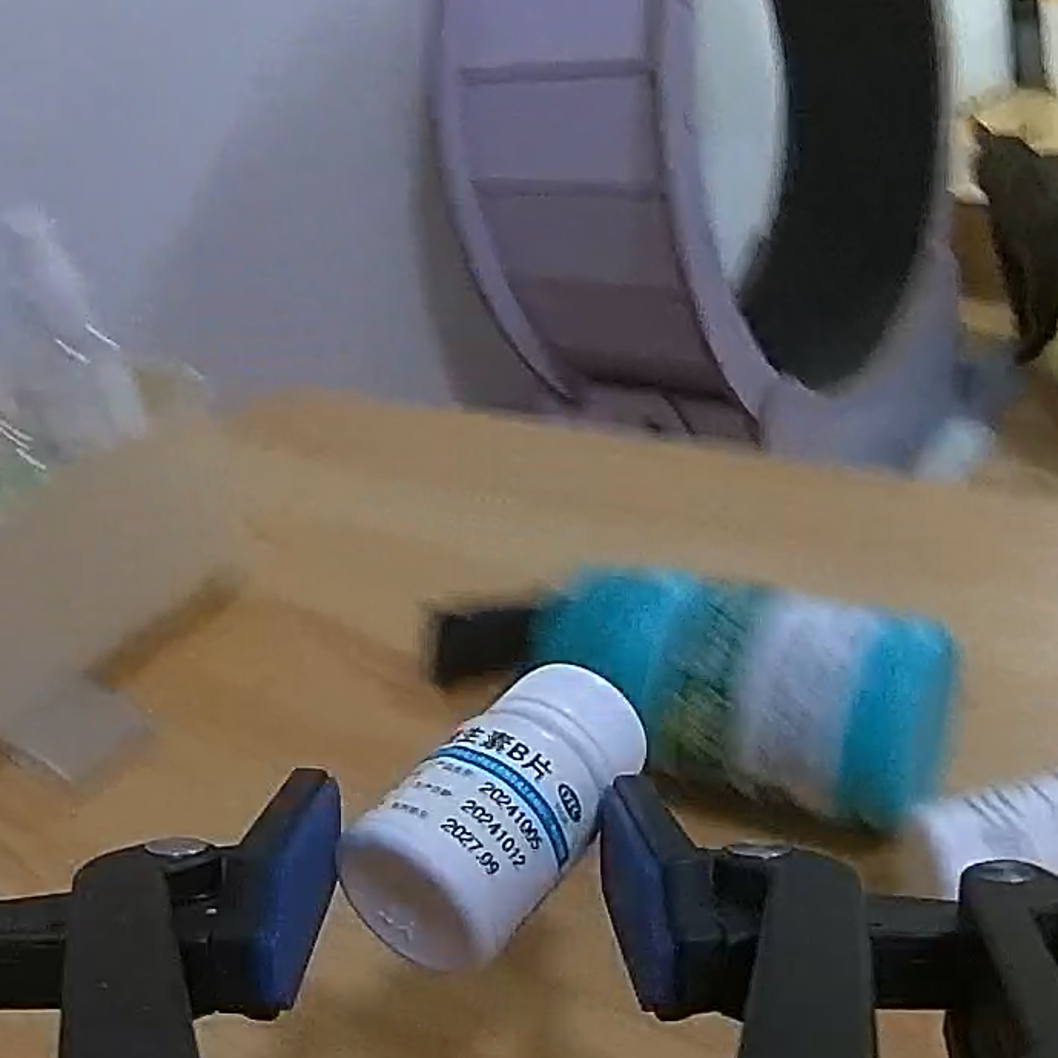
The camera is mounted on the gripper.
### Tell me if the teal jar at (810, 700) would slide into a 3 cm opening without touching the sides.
no

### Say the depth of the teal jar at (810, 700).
225 mm

